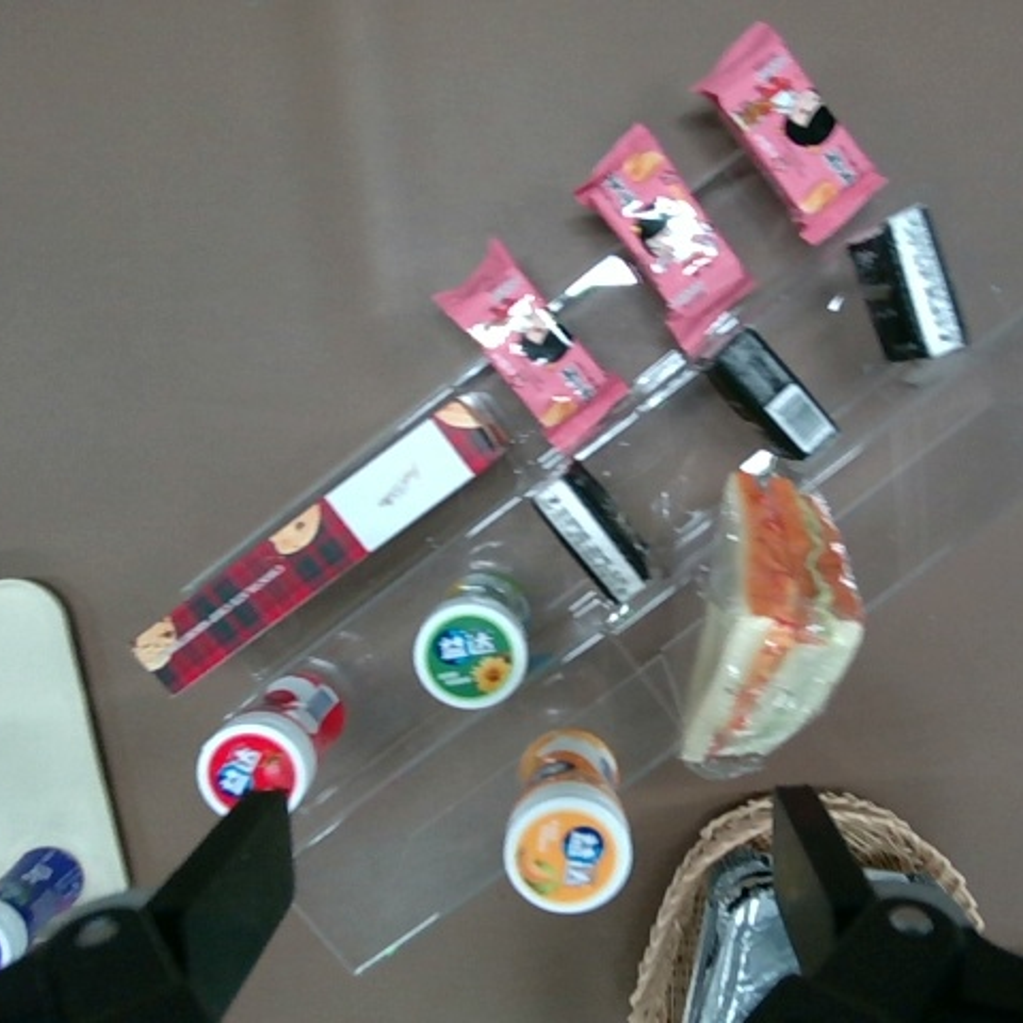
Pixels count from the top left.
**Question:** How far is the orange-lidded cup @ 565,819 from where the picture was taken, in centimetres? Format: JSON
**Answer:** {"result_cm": 35.2}

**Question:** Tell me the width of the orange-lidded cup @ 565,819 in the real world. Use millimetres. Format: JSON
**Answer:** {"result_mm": 52}

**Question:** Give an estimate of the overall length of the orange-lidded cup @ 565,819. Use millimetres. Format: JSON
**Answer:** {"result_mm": 91}

